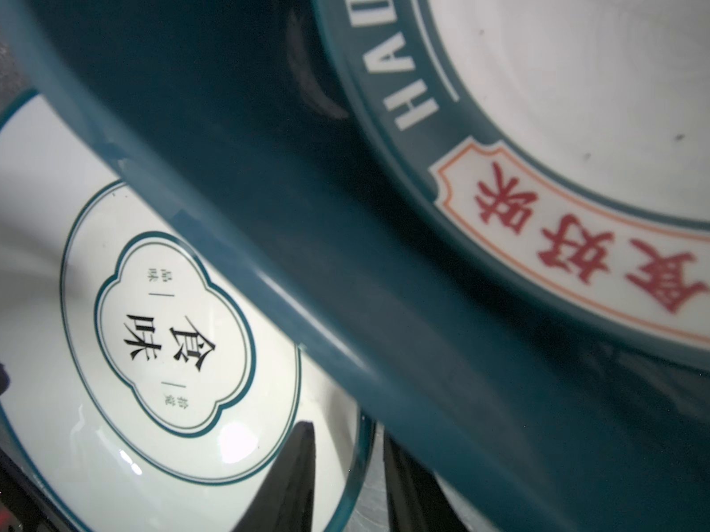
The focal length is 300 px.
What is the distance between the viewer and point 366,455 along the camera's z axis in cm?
11.8

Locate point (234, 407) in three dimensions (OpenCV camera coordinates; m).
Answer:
(-0.052, 0.056, 0.126)

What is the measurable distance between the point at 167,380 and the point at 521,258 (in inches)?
5.84

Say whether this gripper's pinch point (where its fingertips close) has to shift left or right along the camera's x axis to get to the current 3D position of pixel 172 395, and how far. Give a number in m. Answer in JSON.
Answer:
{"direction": "left", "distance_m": 0.080}

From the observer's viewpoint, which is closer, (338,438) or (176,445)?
(338,438)

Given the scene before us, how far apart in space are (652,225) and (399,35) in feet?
0.232

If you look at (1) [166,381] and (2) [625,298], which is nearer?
(2) [625,298]

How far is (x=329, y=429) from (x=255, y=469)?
0.043 meters

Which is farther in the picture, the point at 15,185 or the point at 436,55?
the point at 15,185

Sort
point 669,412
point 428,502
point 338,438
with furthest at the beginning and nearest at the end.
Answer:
point 338,438, point 669,412, point 428,502

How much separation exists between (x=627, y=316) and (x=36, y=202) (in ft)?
0.692

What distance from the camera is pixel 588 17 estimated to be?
7.1 cm

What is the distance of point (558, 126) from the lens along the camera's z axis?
73mm

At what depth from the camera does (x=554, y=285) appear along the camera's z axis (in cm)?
6.6

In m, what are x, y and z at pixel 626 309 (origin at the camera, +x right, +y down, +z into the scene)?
(0.056, 0.008, 0.063)

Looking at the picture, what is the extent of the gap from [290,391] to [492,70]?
117 mm

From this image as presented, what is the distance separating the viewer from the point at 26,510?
20.7 cm

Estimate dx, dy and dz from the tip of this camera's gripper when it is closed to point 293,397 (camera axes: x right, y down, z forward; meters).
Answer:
(-0.021, -0.002, 0.022)

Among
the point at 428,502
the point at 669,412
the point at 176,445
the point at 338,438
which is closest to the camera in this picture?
the point at 428,502

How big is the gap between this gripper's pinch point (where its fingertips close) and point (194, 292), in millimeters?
78

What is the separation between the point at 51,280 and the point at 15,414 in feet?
0.278

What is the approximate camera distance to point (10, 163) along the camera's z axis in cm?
12.5

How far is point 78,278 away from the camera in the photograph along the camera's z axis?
0.135 metres

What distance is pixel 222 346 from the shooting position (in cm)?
12.1

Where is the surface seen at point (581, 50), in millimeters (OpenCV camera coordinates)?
(53, -48, 72)

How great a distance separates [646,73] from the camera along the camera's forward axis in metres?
0.070

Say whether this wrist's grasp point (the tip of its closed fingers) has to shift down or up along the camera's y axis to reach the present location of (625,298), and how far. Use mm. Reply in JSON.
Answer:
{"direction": "up", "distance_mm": 43}
